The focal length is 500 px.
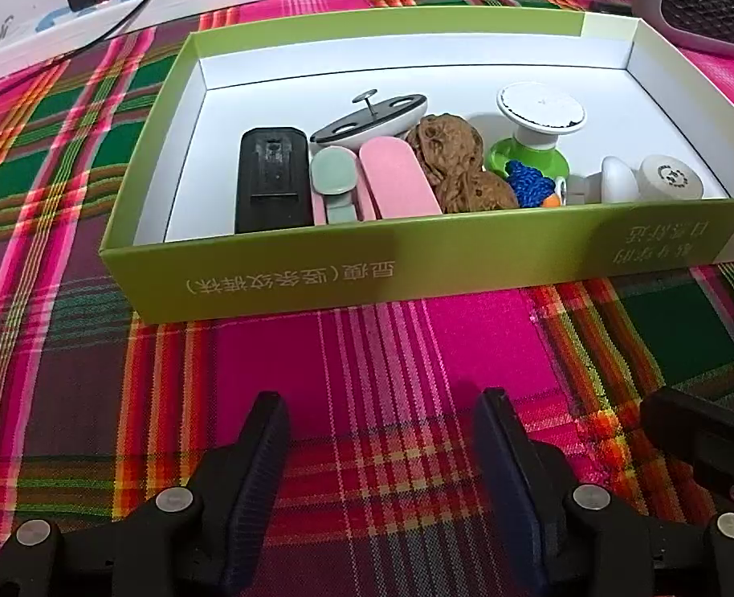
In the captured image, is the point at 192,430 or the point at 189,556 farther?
the point at 192,430

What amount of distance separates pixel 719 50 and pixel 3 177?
48.0cm

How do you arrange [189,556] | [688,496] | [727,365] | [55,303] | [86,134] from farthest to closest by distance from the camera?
[86,134]
[55,303]
[727,365]
[688,496]
[189,556]

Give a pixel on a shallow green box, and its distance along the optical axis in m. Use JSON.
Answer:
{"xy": [422, 263], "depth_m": 0.136}

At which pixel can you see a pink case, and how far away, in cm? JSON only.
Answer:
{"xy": [393, 178], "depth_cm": 14.8}

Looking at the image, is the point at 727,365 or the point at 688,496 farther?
the point at 727,365

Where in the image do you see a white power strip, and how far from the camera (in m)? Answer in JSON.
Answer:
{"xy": [140, 10], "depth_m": 0.310}

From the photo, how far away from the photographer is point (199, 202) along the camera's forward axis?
0.590 feet

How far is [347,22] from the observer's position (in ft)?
0.686

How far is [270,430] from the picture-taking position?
0.102 metres

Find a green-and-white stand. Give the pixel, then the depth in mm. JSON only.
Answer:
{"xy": [538, 122], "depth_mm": 152}

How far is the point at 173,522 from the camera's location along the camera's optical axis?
7.1 centimetres

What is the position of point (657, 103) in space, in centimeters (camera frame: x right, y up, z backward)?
(15.3, 10.2, -21.4)

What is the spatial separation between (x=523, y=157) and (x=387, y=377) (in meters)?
0.093

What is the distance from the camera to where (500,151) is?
0.174 m

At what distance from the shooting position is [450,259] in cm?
13.6

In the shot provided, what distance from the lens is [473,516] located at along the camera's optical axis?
11.0cm

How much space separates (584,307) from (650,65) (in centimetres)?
16.5

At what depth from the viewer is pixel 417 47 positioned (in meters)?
0.221

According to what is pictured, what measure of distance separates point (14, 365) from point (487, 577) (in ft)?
0.531

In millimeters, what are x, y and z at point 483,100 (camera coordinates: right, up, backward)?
(55, 92, -214)
